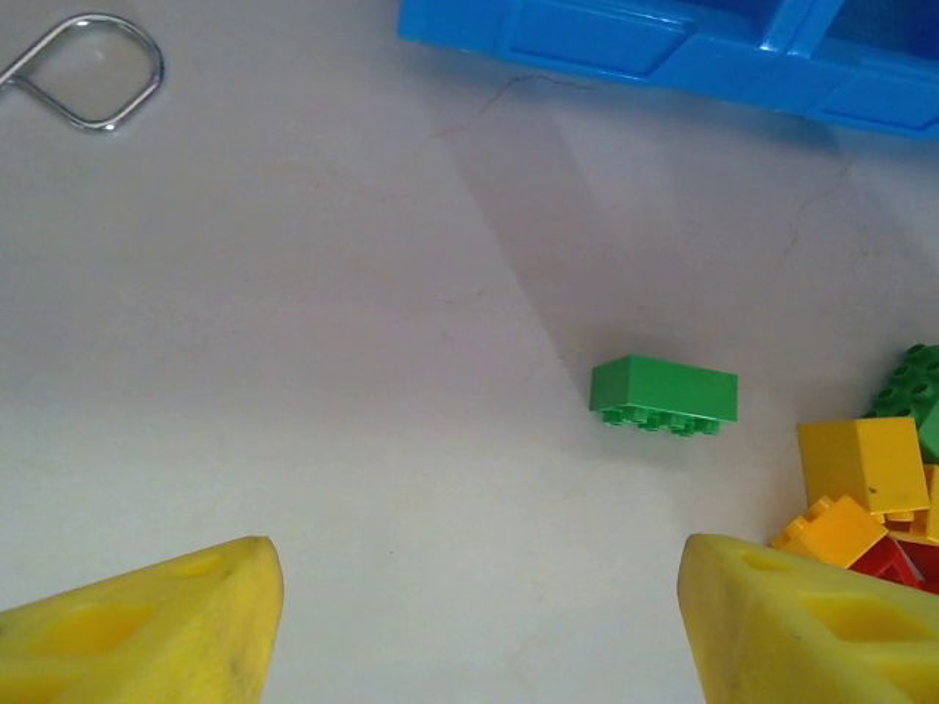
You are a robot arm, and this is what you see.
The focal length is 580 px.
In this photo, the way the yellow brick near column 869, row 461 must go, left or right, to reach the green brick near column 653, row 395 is left.
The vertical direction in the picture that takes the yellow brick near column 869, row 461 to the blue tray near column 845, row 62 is up.
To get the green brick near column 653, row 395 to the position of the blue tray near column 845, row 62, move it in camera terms 8.8 centimeters to the right, 13.7 centimeters up and 2.4 centimeters forward.
